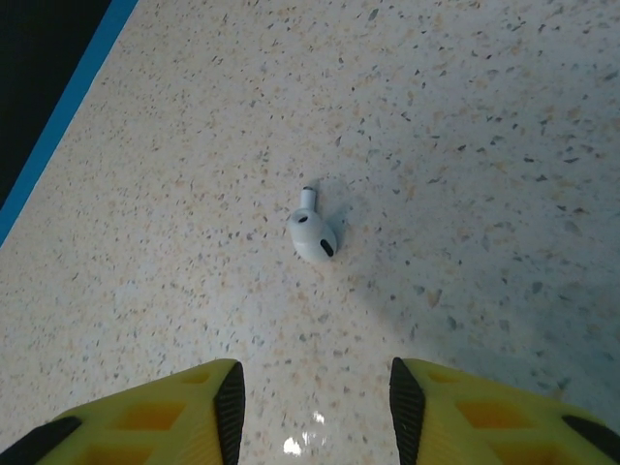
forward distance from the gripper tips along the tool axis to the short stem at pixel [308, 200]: 7.7 cm.
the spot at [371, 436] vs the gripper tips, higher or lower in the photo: Lower.
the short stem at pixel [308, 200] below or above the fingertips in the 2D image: Above.
